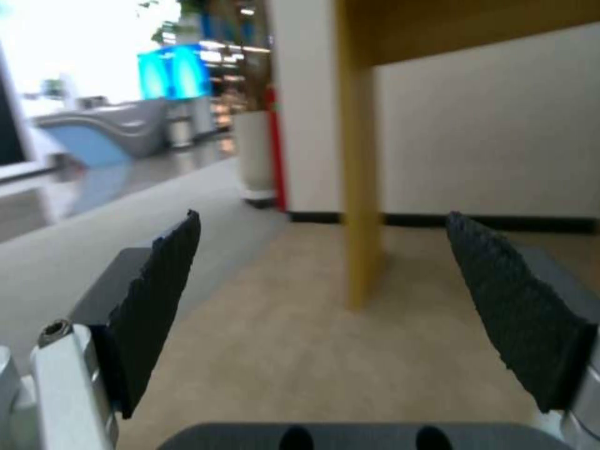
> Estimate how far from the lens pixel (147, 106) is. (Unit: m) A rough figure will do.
It's roughly 5.70 metres from the lens.
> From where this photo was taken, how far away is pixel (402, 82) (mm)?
I'd say 1324 millimetres.
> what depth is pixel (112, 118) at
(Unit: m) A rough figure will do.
It's about 5.32 metres away.
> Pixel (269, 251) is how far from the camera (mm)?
Roughly 1428 millimetres from the viewpoint.
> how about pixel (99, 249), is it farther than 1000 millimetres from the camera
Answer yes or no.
Yes.
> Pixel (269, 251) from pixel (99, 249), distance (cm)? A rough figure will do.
I get 113 centimetres.
